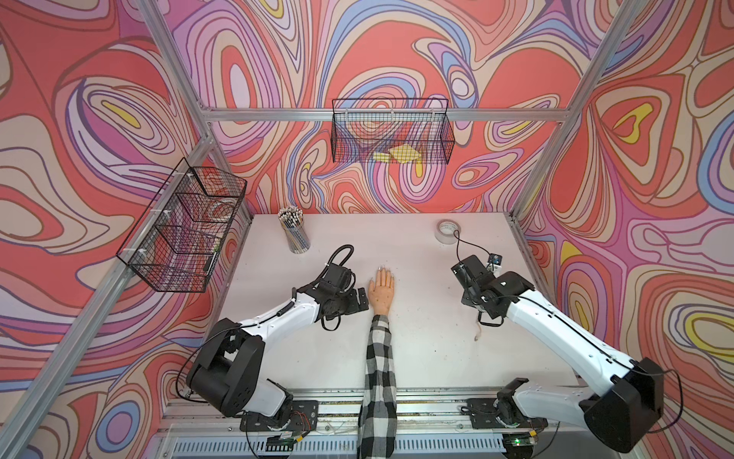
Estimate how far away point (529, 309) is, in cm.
50.5
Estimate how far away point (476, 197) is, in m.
1.224
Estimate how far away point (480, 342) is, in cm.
87.3
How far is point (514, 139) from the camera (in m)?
1.015
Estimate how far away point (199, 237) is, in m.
0.921
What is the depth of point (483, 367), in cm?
82.9
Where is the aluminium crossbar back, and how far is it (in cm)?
(207, 114), 89.5 cm
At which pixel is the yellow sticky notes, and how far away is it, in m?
(405, 153), 0.931 m
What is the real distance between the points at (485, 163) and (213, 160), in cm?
101.3
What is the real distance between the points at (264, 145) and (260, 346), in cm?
79.5
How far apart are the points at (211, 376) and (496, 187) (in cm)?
115.7
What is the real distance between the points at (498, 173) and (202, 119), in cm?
108.4
